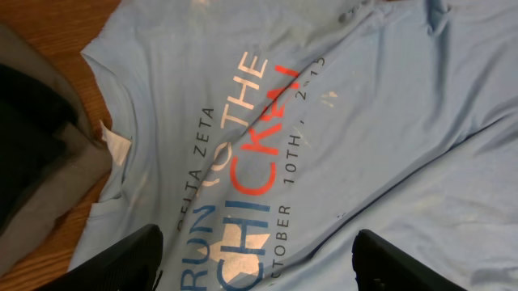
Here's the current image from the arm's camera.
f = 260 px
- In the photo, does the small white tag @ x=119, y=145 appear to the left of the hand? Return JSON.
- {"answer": true}
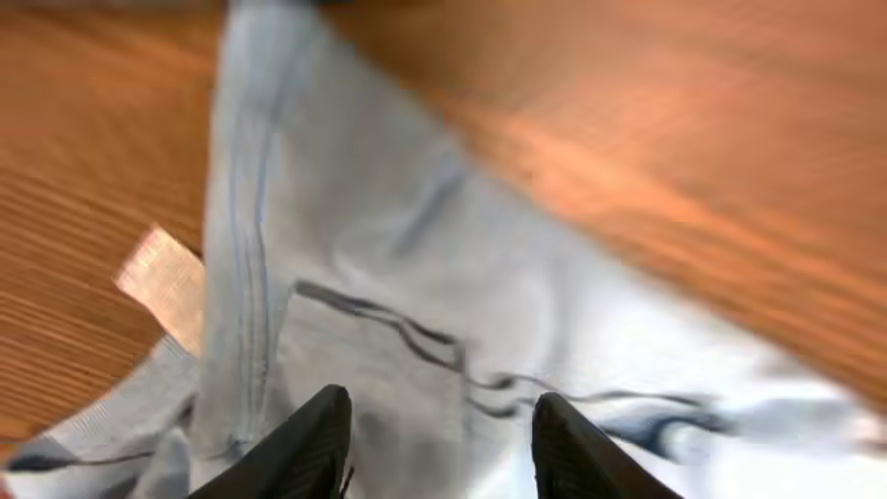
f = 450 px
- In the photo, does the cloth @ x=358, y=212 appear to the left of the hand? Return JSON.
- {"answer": true}
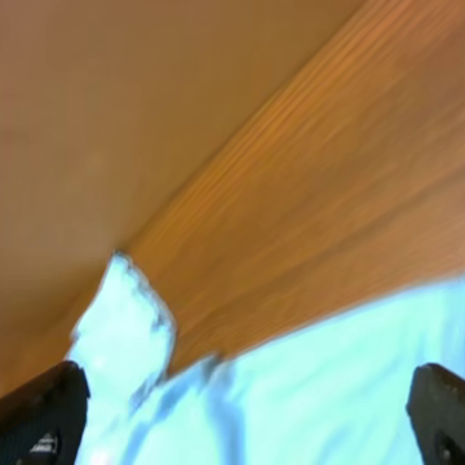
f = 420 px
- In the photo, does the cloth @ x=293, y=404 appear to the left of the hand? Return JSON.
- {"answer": false}
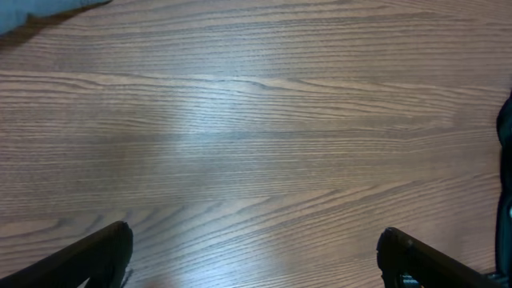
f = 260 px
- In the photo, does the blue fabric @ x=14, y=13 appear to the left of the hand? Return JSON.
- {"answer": true}
